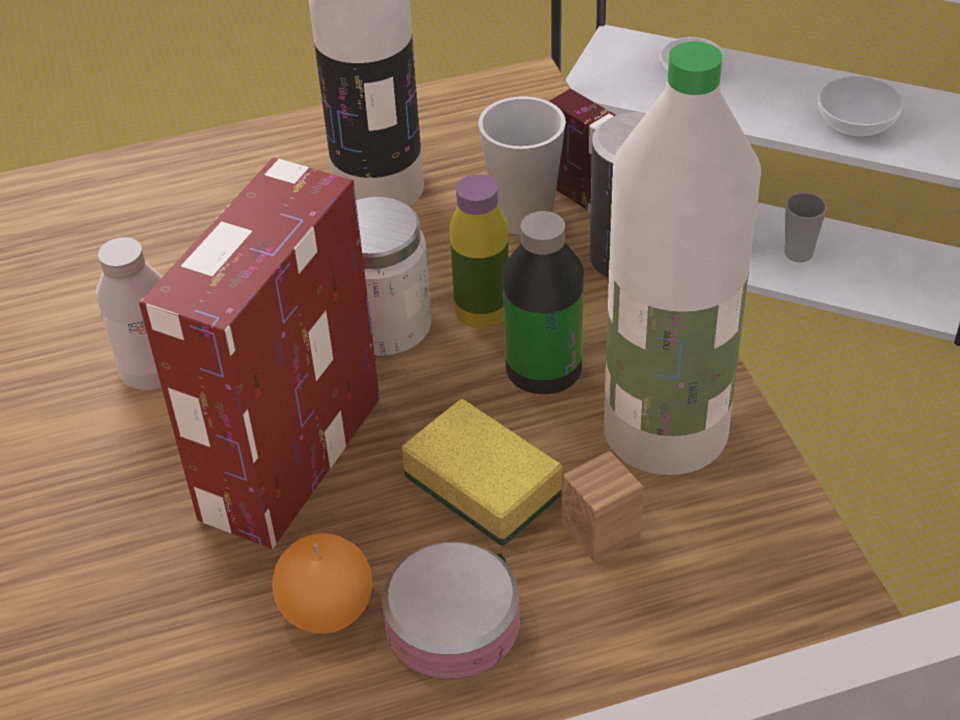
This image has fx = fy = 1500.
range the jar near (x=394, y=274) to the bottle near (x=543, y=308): 4.4 inches
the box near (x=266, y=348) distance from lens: 35.7 inches
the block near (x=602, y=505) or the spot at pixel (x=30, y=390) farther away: the spot at pixel (x=30, y=390)
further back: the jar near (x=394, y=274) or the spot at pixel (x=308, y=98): the spot at pixel (x=308, y=98)
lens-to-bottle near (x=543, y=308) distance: 40.6 inches
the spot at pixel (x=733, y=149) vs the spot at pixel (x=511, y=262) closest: the spot at pixel (x=733, y=149)
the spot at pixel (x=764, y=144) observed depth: 89.7 inches
